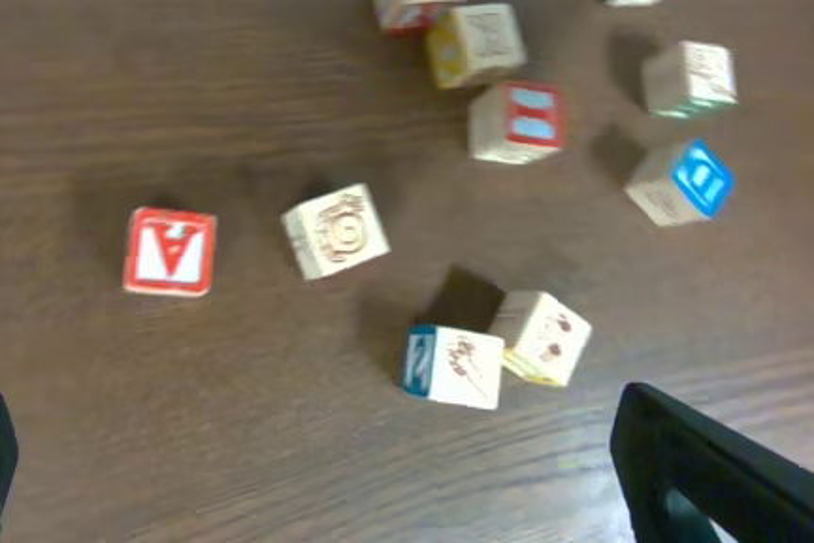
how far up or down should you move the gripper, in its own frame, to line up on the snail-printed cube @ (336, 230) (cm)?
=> down: 4.5 cm
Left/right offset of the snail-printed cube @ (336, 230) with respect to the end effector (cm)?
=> right: 0.8 cm
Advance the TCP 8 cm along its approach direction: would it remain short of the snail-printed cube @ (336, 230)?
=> yes
